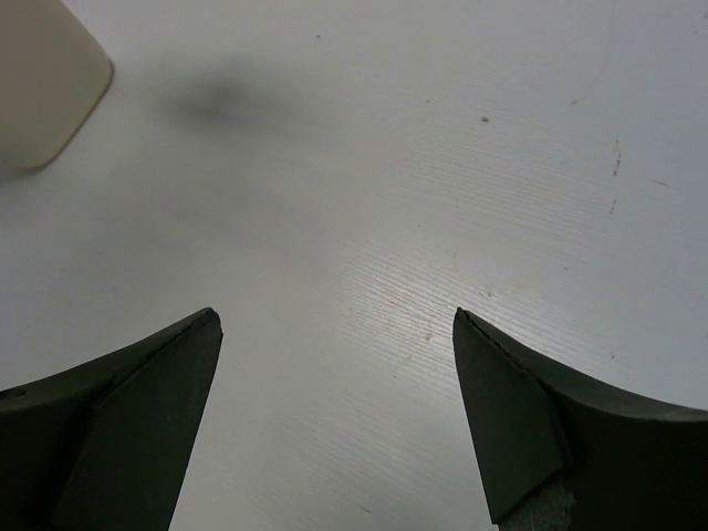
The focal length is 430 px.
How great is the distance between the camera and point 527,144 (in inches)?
14.17

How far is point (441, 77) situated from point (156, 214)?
30.6 cm

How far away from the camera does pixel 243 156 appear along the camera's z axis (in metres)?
0.427

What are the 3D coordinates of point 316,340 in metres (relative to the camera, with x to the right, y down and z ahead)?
(-0.030, 0.054, 0.347)

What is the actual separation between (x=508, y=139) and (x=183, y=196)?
1.016 ft

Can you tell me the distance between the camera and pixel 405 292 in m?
0.343

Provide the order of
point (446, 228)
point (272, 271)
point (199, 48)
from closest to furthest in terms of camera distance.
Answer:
1. point (446, 228)
2. point (272, 271)
3. point (199, 48)

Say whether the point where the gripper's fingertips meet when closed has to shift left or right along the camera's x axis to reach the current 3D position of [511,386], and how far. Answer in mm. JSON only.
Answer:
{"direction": "right", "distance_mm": 41}

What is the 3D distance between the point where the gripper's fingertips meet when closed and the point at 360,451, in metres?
0.199

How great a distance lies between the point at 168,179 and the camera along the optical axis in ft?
1.447

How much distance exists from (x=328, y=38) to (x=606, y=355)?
39.7 cm

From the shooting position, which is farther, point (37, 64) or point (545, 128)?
point (37, 64)

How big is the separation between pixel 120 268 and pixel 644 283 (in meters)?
0.449

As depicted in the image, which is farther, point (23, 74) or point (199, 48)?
point (199, 48)

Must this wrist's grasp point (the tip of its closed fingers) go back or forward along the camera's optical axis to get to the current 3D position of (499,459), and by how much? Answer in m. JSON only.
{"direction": "back", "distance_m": 0.046}

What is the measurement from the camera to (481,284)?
33.1 cm

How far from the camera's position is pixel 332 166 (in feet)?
1.308

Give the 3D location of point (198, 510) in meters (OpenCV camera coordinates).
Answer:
(-0.118, 0.181, 0.325)

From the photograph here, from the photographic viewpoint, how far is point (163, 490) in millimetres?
106

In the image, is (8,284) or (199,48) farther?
(199,48)

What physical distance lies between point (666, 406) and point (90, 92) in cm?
59.4

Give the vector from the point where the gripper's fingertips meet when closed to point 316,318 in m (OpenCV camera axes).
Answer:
(-0.024, 0.021, 0.204)

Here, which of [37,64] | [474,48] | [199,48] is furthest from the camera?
[199,48]

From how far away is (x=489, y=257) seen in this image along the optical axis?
0.336 m

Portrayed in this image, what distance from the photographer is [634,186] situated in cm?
32.7

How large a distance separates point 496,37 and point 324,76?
16.8 cm

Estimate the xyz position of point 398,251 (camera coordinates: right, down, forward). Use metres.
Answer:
(0.036, -0.017, 0.356)
